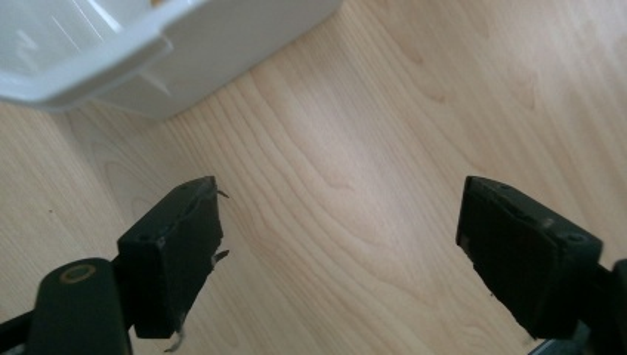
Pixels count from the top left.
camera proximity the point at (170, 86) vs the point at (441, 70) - the point at (170, 86)
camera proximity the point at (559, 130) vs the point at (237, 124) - the point at (237, 124)
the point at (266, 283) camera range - 8.9 in
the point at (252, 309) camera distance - 8.9 in
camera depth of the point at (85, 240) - 8.2 in
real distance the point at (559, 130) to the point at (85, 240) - 14.1 in
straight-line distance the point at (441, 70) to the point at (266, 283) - 7.9 in
